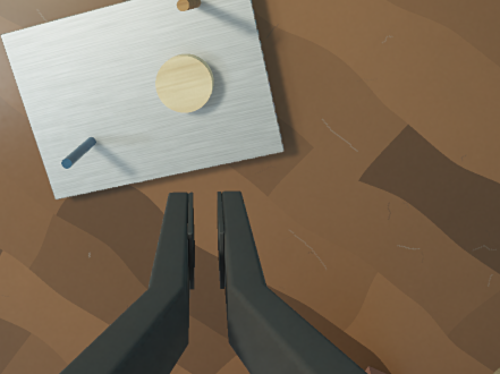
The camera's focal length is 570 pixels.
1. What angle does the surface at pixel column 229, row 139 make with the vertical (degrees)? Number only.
90
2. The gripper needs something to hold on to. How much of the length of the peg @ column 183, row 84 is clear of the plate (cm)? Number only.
1
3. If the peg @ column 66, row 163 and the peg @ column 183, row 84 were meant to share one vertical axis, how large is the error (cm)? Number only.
7
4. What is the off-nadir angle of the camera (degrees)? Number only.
19
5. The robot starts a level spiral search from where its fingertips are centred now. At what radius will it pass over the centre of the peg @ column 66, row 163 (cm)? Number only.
10
